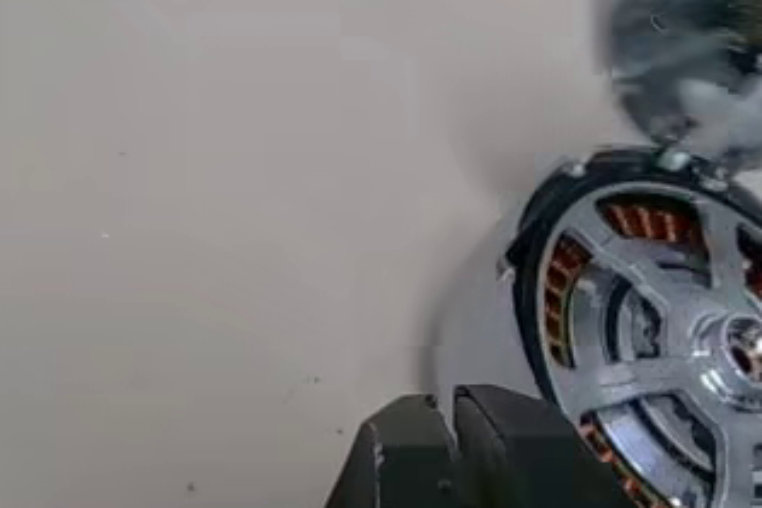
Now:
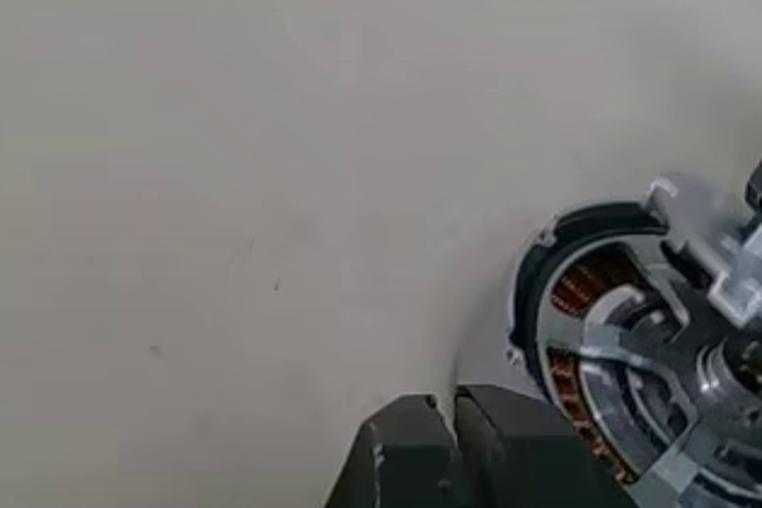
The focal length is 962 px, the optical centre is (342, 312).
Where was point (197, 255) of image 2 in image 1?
[328, 386]
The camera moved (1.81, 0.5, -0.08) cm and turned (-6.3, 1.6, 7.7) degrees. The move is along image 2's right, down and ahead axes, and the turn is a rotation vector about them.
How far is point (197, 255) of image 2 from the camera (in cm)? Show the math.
In image 1: (328, 386)
Lens distortion: small
Without the rotation = (328, 386) rotated by (6.3, -1.6, -7.7) degrees = (304, 283)
Disparity in x = 304 - 197 = 107 px
Pixels from centre = 304 - 342 = -38 px
Depth = (focal length * move right - pixels from centre * move ahead) / disparity = (962 * 1.81 - (-38) * (-0.08)) / 107 = (1741.22 - 3.04) / 107 = 1738.18 / 107 = 16.2 cm
